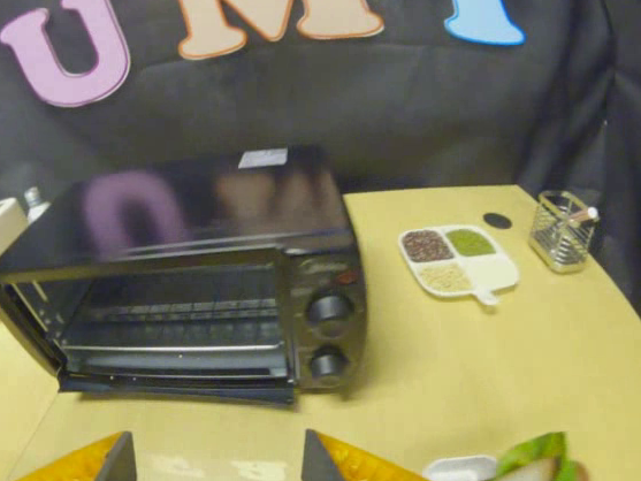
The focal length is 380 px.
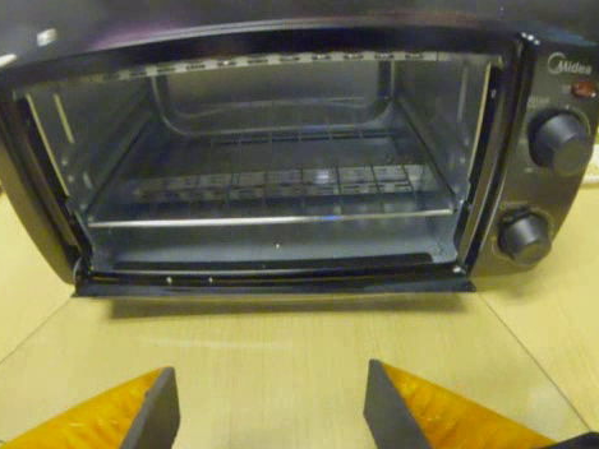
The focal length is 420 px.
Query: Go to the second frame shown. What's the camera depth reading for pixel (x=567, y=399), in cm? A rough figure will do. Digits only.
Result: 21
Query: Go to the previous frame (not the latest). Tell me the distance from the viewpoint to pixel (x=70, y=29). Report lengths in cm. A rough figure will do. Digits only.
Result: 50
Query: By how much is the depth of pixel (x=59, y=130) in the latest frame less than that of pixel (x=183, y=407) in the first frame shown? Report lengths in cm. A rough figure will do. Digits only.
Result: 11
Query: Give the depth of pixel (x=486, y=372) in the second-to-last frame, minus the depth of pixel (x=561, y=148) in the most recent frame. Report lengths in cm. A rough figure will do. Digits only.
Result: 19
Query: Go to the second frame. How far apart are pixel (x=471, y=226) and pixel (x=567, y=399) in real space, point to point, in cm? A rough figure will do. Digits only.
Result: 15
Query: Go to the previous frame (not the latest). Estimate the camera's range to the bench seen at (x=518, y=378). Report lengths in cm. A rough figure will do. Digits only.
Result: 36
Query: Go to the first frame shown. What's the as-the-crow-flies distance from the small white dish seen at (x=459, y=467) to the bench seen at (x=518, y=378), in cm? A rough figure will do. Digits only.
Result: 15
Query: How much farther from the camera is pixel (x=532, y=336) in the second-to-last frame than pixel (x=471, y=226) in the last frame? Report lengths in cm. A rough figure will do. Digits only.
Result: 17
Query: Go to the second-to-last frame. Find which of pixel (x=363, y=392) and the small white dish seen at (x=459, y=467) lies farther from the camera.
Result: pixel (x=363, y=392)
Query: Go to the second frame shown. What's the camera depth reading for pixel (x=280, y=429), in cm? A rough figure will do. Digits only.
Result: 21
